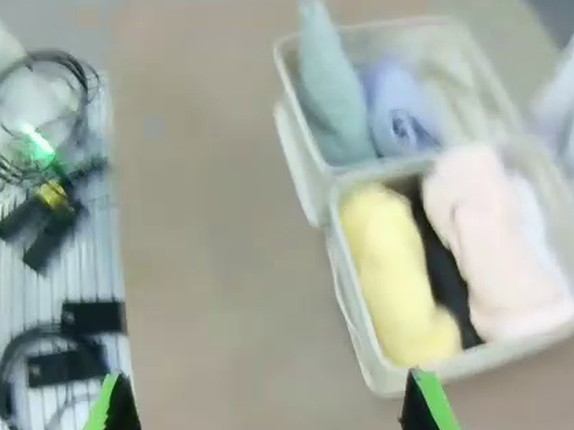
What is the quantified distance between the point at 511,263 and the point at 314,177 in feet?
0.852

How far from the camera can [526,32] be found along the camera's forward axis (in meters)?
1.999

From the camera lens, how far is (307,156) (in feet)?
2.076

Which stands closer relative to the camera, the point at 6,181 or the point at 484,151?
the point at 484,151

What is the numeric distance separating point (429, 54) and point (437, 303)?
386mm

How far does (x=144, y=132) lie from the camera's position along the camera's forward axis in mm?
759

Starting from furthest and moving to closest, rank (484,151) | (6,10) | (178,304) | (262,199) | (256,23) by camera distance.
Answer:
(6,10) > (256,23) > (262,199) > (178,304) > (484,151)

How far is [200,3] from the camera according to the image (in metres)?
0.882

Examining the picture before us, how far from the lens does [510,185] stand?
0.509 meters

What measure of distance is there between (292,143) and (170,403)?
0.392 metres

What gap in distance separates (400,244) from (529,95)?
1.652 metres

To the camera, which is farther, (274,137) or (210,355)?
(274,137)

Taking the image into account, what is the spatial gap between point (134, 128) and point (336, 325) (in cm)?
44.2

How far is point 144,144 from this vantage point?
29.50 inches

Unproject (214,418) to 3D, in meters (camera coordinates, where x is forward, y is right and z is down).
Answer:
(0.566, -0.088, 0.248)

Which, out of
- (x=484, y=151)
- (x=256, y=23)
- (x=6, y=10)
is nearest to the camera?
(x=484, y=151)

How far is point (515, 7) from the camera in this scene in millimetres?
2076

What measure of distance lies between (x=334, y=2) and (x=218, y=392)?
2.271ft

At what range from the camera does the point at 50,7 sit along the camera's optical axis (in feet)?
7.642

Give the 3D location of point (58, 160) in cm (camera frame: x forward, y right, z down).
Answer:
(90.3, -45.0, -11.0)

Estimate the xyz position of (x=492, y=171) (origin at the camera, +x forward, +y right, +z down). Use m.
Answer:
(0.512, 0.225, -0.049)

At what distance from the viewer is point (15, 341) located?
0.745 m

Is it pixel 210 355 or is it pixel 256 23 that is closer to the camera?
pixel 210 355
